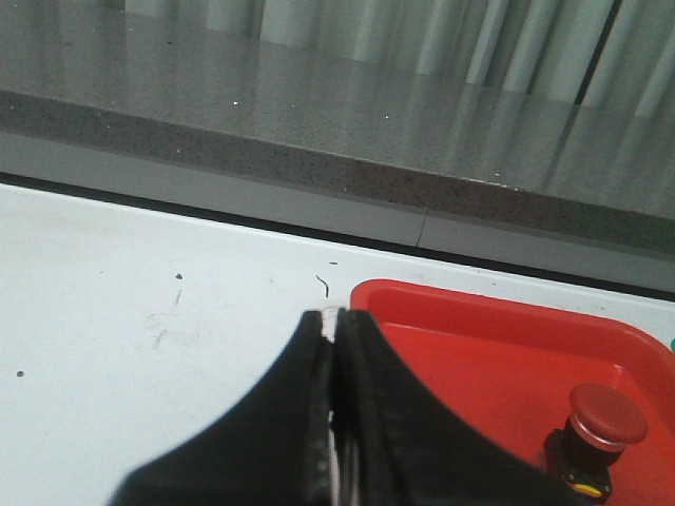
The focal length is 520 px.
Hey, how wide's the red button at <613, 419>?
Approximately 1.4 inches.
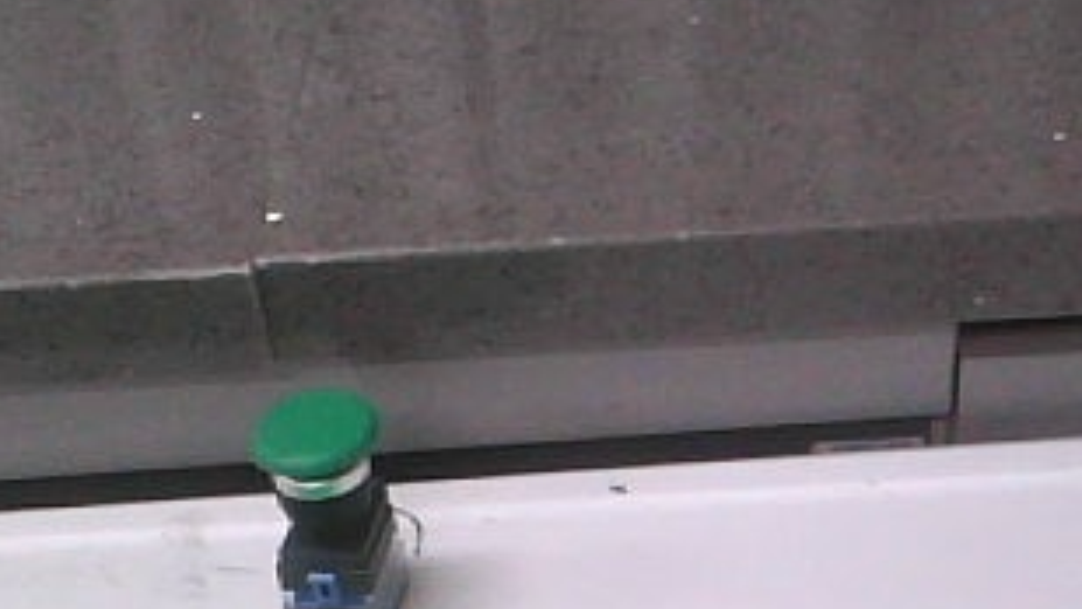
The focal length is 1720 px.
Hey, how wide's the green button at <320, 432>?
Approximately 1.4 inches.
